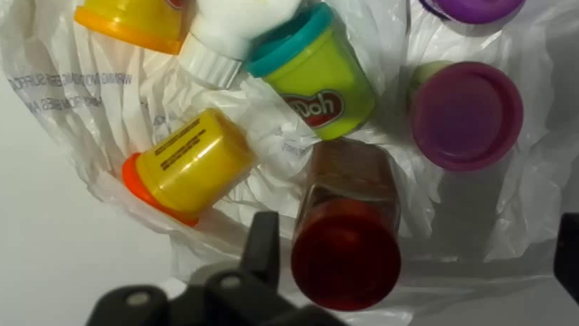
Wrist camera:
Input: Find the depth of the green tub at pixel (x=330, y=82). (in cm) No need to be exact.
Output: Around 25 centimeters
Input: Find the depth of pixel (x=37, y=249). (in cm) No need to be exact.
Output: Around 35 centimeters
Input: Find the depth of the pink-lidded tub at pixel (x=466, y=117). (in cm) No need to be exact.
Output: Around 24 centimeters
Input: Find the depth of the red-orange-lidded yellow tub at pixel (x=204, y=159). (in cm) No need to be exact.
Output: Around 27 centimeters
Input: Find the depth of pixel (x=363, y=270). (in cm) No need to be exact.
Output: Around 20 centimeters
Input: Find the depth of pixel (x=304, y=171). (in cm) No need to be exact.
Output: Around 30 centimeters
